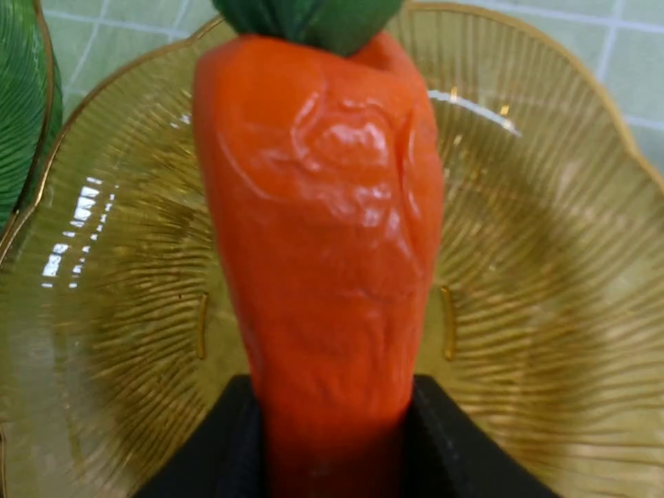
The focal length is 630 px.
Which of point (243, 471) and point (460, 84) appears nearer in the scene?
point (243, 471)

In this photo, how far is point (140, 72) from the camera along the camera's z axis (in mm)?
244

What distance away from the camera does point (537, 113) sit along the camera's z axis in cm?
21.5

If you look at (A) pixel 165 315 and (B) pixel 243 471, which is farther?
(A) pixel 165 315

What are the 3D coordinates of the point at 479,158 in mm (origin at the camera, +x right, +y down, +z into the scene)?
(54, -33, 232)

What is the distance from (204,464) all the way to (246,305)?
2.2 centimetres

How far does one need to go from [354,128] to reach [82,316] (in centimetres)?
20.3

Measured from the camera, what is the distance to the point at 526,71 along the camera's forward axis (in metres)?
0.211

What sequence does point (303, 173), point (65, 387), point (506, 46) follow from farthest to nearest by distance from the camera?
point (65, 387) → point (506, 46) → point (303, 173)

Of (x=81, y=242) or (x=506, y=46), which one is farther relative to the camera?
(x=81, y=242)

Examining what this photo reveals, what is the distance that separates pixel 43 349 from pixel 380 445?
0.186m

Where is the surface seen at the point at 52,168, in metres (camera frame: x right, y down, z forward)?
(-0.109, -0.031, 0.242)

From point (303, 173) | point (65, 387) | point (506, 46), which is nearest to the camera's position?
point (303, 173)

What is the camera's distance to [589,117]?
204 millimetres

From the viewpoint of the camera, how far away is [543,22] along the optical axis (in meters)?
0.250

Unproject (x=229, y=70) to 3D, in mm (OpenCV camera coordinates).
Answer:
(-13, -22, 78)

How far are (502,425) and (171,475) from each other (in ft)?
0.504

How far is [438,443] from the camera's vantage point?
3.50 inches

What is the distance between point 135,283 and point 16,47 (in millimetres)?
132

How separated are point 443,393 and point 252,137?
2.18 inches

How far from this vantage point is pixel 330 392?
0.090 m

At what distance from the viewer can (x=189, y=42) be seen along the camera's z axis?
243 mm

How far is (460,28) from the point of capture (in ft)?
0.708
